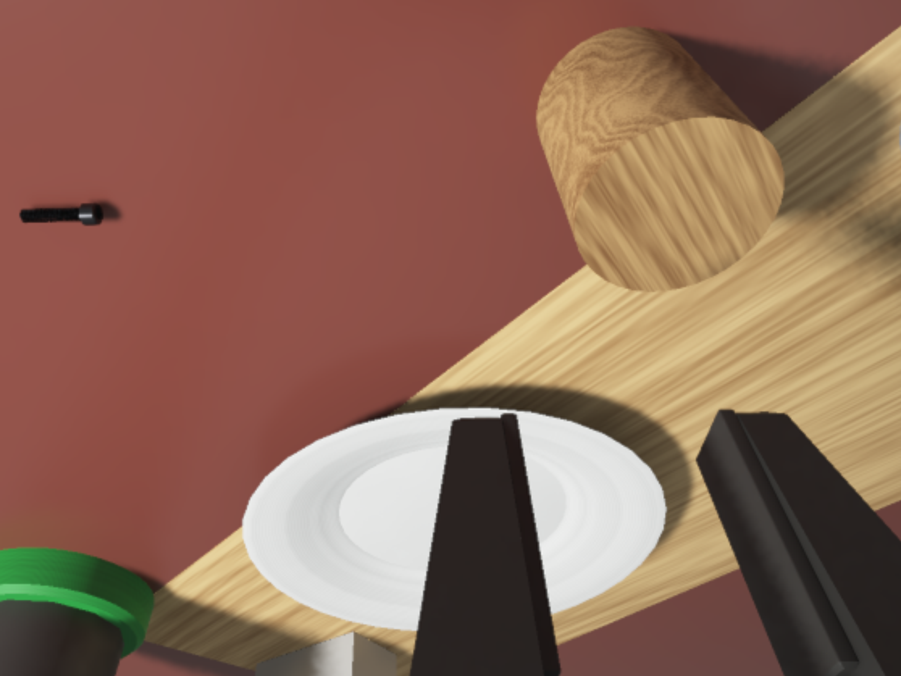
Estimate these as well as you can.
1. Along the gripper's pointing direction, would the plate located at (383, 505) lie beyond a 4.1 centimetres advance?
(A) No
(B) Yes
B
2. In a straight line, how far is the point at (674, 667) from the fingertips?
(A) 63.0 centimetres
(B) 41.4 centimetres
B
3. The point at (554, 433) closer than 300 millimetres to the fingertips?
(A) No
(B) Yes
B
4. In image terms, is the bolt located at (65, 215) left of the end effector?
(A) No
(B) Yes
B
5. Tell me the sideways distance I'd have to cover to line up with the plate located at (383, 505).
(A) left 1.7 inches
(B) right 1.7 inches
A
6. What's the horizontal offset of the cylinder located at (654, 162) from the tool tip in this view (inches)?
right 0.7 inches
